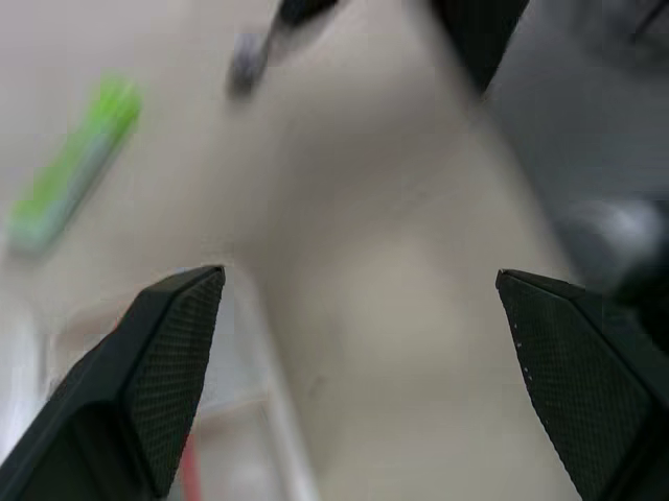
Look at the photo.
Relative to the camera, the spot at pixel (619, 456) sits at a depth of 6.1 centimeters.
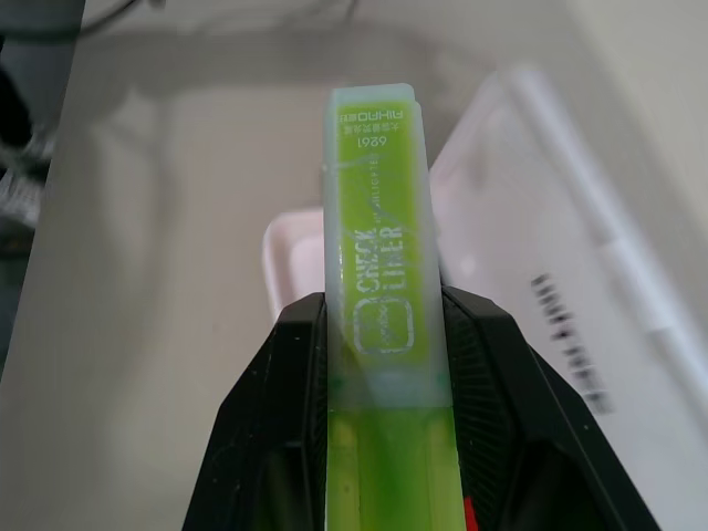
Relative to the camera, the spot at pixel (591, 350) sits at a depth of 16.4 centimeters.
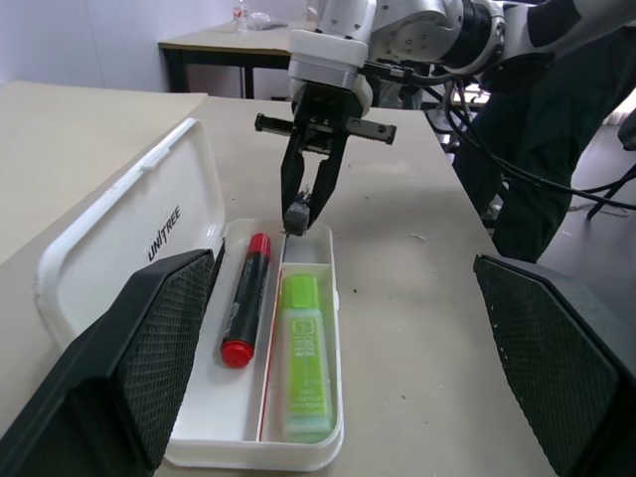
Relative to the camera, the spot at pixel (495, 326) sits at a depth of 9.4 centimeters.
